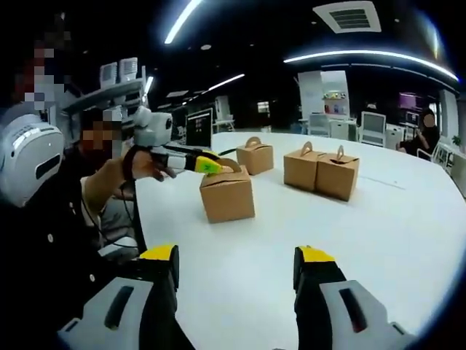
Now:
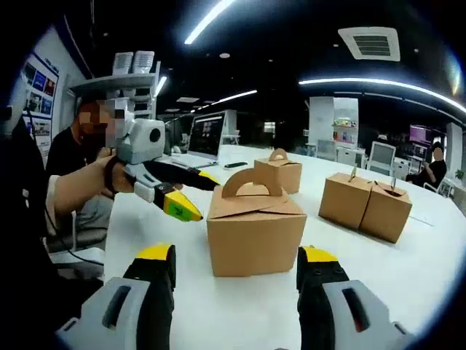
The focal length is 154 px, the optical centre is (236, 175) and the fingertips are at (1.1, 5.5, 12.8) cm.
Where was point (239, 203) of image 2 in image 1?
[216, 178]
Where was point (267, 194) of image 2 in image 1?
[232, 171]
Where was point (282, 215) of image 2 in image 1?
[236, 181]
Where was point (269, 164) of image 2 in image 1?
[244, 150]
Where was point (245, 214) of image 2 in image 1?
[218, 183]
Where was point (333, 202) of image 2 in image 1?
[291, 172]
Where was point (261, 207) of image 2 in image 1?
[226, 178]
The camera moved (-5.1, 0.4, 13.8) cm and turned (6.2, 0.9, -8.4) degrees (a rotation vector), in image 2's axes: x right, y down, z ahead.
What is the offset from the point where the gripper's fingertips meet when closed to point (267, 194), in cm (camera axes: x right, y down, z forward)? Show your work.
Match in image 1: (232, 171)
Lens distortion: small
Corrected for the turn = (232, 171) rotated by (-6.2, -0.9, 8.4) degrees = (229, 187)
Shift in x = 229 - 267 = -38 px
Pixels from centre = 229 - 236 = -7 px
Depth = (focal length · move right - pixels from centre · move ahead) / shift = (154 · (-5.1) - (-7) · 13.8) / (-38) = (-785.4 - (-96.6)) / (-38) = -688.8 / (-38) = 18.1 cm
Right of the camera = (x - centre x) · depth / focal length = (267 - 236) · 18.1 / 154 = 3.6 cm
Down from the camera = (y - centre y) · depth / focal length = (194 - 175) · 18.1 / 154 = 2.2 cm
From the fingertips = (right, down, depth) - fingertips = (3.6, 2.2, 18.1) - (1.1, 5.5, 12.8) = (2.5, -3.3, 5.3) cm
Would the fingertips close on that exact spot? no
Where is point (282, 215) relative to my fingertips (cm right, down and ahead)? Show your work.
Match in image 1: (236, 181)
Lens distortion: small
Corrected for the turn = (236, 181) rotated by (-6.2, -0.9, 8.4) degrees = (231, 198)
Shift in x = 231 - 282 = -51 px
Pixels from centre = 231 - 236 = -5 px
Depth = (focal length · move right - pixels from centre · move ahead) / shift = (154 · (-5.1) - (-5) · 13.8) / (-51) = (-785.4 - (-69)) / (-51) = -716.4 / (-51) = 14.0 cm
Right of the camera ≈ 4.4 cm
Down from the camera ≈ 3.8 cm
From the fingertips = (right, down, depth) - fingertips = (4.4, 3.8, 14.0) - (1.1, 5.5, 12.8) = (3.3, -1.7, 1.2) cm
Would the fingertips close on that exact spot? maybe
